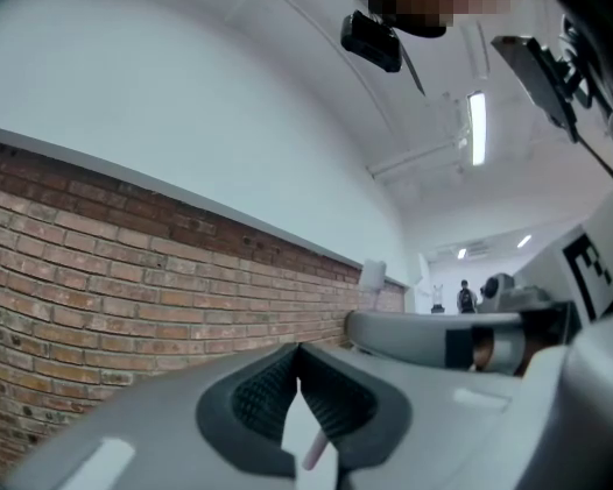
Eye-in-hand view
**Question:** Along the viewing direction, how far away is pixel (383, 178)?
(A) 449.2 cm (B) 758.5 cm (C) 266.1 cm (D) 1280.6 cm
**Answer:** C

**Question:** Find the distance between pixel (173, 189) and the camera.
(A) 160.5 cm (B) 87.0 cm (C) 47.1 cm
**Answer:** C

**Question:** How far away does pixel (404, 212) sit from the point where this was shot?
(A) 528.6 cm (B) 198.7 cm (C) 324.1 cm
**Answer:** C

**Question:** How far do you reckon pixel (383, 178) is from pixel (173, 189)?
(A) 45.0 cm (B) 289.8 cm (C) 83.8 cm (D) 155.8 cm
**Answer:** B

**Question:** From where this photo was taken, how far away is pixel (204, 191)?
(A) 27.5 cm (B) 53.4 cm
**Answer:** B

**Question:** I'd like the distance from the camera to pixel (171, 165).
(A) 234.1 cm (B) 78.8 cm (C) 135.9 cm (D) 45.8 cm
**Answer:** D

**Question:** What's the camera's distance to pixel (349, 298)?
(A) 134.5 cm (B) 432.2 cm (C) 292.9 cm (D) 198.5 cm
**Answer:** A

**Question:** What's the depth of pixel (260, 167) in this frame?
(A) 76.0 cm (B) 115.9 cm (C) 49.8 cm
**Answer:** A

